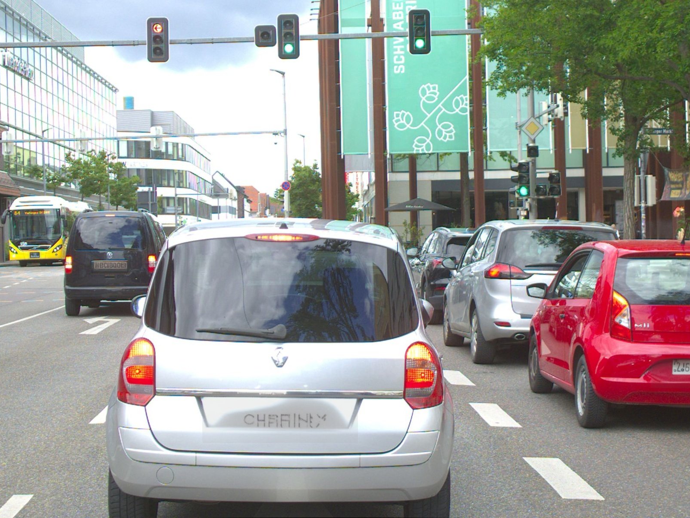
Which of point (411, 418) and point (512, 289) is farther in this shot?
point (512, 289)

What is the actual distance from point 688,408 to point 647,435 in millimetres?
390

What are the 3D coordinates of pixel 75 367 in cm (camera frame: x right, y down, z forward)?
(-293, 117, 1602)

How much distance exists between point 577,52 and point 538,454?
15.7 m

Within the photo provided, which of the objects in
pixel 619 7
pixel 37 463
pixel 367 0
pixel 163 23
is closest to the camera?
pixel 37 463

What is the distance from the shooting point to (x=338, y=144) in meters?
70.5

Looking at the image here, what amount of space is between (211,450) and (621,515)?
2616mm

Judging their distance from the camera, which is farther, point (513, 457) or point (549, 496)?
point (513, 457)

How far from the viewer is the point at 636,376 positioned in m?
11.0

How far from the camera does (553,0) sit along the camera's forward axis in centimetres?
2453

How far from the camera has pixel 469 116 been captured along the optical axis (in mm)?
64896

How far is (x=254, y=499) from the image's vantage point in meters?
6.68

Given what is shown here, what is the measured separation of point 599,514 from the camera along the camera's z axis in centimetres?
809

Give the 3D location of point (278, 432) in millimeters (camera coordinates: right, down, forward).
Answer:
(-300, 782, 6719)

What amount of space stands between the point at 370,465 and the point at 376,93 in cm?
5872

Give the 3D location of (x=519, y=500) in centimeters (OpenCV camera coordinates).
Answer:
(100, 138, 850)

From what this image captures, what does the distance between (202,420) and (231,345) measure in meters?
0.36

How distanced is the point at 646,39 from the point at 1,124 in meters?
57.1

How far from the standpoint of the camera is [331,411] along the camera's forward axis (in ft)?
22.0

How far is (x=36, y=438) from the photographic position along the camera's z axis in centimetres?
1063

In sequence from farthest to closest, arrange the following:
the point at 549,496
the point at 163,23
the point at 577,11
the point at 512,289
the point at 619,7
1. the point at 163,23
2. the point at 577,11
3. the point at 619,7
4. the point at 512,289
5. the point at 549,496

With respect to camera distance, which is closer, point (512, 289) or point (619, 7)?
point (512, 289)

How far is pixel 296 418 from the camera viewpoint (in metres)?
6.67
